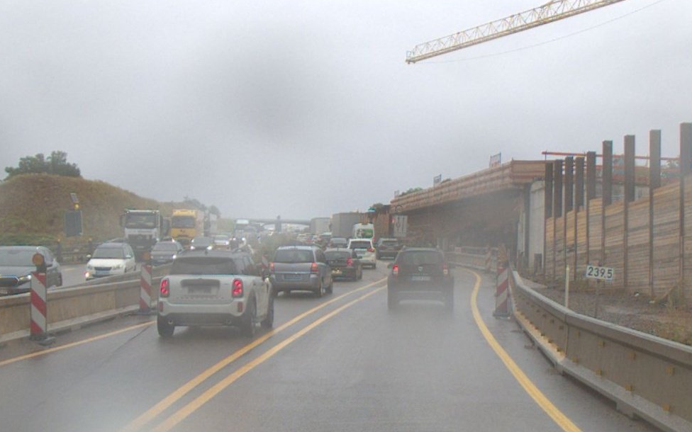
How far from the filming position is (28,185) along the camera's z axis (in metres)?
19.8

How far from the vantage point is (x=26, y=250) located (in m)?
19.8

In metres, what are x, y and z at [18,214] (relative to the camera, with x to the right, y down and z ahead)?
(-5.65, -0.03, 19.74)

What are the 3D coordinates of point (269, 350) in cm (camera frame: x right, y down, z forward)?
(-124, 207, 1836)

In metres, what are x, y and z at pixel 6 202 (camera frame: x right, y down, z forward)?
(-5.81, -0.21, 19.56)

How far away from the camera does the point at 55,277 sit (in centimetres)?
1986

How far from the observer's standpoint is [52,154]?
19819mm

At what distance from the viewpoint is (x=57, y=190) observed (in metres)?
19.9

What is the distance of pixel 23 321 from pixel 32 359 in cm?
63

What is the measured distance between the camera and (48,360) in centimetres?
1973

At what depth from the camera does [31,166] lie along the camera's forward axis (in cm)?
1976

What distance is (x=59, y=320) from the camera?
2177 centimetres

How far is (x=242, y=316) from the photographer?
2049 centimetres
